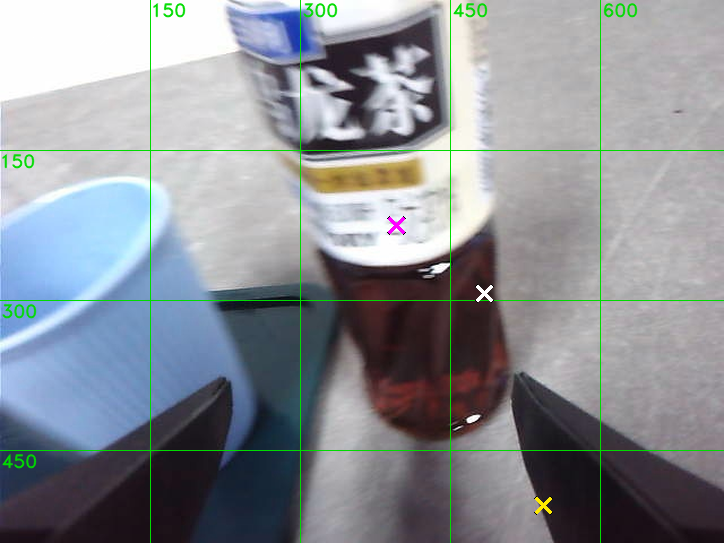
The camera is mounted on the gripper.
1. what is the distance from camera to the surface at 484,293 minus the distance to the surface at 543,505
6.8 centimeters.
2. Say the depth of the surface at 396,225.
13.6 centimeters.
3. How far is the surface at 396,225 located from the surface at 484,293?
5.4 centimeters.
